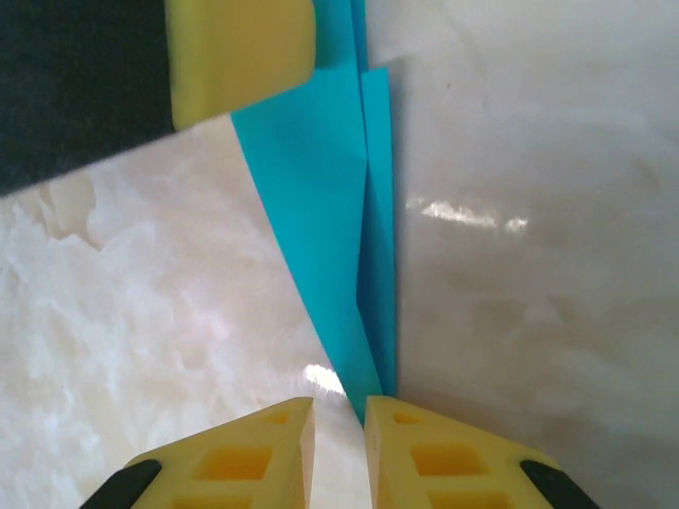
Query: What left-right and up-down translation of the end effector aligns it with the teal paper at [302, 138], leaving depth alone in cm? Answer in a sentence.
Result: Lining the jaws up with the teal paper at [302, 138] requires a translation of 0.9 cm left and 5.6 cm up.
Query: How far ahead of your fingertips is the teal paper at [302, 138], counting only the way the gripper faces in cm? Answer in a sentence.
Result: The along-axis distance from the fingertips to the teal paper at [302, 138] works out to 3.0 cm.
